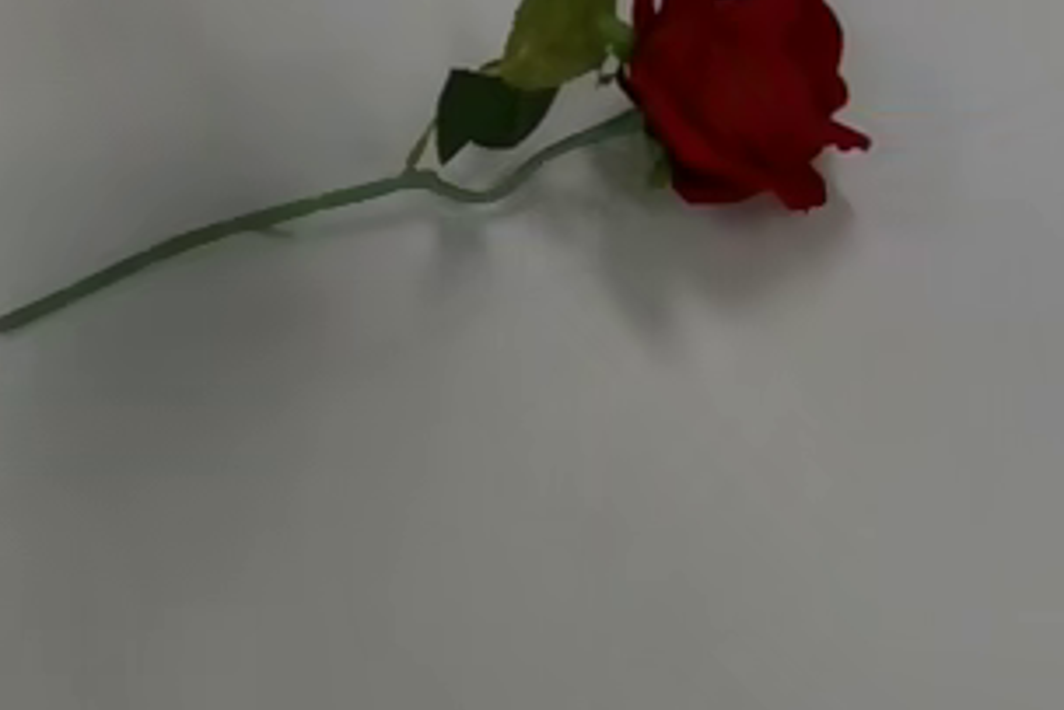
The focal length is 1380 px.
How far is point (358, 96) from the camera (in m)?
0.530
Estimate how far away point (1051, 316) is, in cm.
41.9
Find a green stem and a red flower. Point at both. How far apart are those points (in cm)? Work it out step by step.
Green stem: at (110, 281), depth ≈ 50.9 cm
Red flower: at (743, 92), depth ≈ 41.3 cm
Gap across the image ≈ 21.3 cm
Depth gap = 50.9 - 41.3 = 9.6 cm
Straight-line distance = sqrt(gap across the image^2 + depth gap^2) = sqrt(21.3^2 + 9.6^2) = 23.4 cm
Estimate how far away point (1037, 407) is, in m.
0.405
